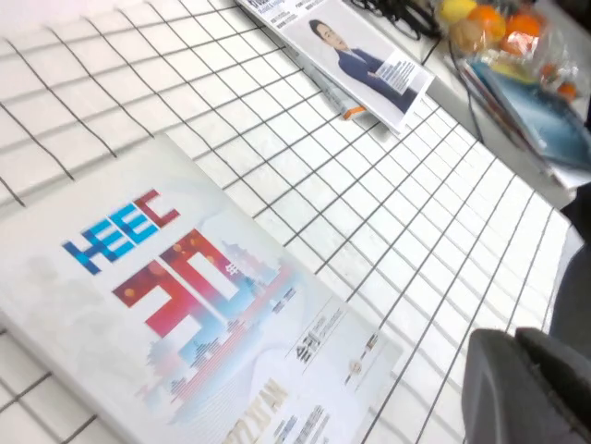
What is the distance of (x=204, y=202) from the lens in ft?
1.655

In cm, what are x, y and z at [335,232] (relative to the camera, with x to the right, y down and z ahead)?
(4.7, 0.3, 59.8)

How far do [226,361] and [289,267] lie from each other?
0.119 m

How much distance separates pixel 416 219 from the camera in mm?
695

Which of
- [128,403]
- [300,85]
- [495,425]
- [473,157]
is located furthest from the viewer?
[473,157]

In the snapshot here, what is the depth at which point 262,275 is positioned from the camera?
0.487m

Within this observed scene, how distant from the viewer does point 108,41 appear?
0.586 metres

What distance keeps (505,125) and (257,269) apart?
594 millimetres

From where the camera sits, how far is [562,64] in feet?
3.382

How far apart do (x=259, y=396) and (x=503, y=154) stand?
0.669m

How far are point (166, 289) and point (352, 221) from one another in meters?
0.262

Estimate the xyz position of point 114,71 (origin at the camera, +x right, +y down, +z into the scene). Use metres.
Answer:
(-0.178, -0.159, 0.565)

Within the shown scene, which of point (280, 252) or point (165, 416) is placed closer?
point (165, 416)

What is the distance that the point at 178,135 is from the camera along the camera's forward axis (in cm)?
55.9

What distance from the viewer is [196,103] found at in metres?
0.606

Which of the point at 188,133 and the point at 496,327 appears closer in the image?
the point at 188,133

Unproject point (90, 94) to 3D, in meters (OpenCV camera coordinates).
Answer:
(-0.190, -0.127, 0.528)

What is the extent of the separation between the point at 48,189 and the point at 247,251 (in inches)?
6.63

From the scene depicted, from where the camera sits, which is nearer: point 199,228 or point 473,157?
point 199,228

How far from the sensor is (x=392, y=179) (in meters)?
0.723

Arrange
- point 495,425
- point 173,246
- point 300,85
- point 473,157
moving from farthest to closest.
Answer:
point 473,157, point 300,85, point 173,246, point 495,425

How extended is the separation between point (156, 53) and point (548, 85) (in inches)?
29.19

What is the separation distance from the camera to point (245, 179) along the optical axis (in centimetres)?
57.4
